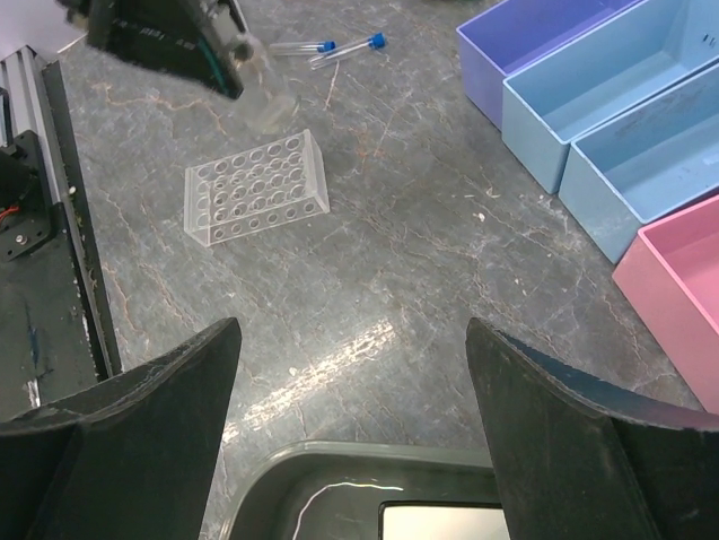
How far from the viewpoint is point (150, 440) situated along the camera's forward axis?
86 mm

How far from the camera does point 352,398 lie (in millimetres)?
341

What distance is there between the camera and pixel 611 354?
1.004 feet

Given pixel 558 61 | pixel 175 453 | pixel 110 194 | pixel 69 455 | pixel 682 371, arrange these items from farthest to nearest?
pixel 110 194
pixel 558 61
pixel 682 371
pixel 175 453
pixel 69 455

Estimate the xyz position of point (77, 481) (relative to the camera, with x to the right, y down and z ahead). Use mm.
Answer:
(-41, 31, 64)

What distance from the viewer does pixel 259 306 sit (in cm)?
39.5

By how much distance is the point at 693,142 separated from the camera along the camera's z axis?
0.345 m

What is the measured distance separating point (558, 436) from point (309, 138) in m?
0.375

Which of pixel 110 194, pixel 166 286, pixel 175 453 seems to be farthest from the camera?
pixel 110 194

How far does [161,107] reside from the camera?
0.541 metres

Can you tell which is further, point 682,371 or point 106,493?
point 682,371

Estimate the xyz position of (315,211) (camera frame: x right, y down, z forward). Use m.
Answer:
(-0.042, -0.055, 0.417)

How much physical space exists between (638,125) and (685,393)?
18.6 cm

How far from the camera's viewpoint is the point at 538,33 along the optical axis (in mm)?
405

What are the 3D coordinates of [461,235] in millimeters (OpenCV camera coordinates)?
(85, -29, 371)

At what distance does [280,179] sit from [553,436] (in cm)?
39.2

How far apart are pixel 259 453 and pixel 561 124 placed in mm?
372

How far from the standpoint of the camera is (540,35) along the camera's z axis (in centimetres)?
40.9

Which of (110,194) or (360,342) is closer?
(360,342)

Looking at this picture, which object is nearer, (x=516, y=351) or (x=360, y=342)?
(x=516, y=351)

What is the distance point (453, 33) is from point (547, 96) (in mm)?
154

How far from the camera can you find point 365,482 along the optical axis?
0.309 metres

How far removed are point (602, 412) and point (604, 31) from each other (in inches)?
14.21
